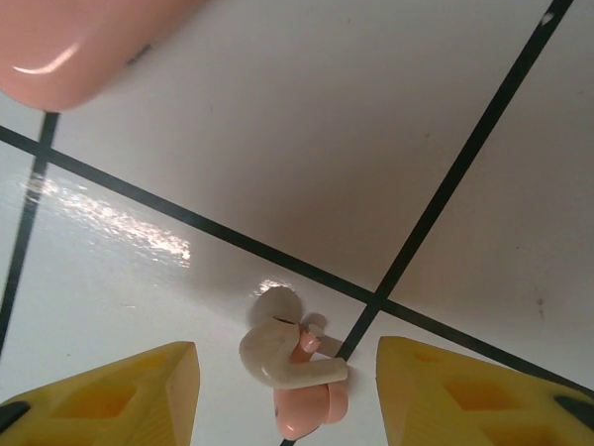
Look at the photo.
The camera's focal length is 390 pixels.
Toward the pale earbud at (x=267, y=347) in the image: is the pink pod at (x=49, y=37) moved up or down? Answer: down
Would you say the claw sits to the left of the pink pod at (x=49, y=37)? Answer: No.
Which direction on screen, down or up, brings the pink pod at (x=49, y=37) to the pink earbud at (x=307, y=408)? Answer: down
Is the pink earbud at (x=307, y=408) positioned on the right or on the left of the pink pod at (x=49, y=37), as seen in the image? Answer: right
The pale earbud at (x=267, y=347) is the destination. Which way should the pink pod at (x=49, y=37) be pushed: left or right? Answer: right
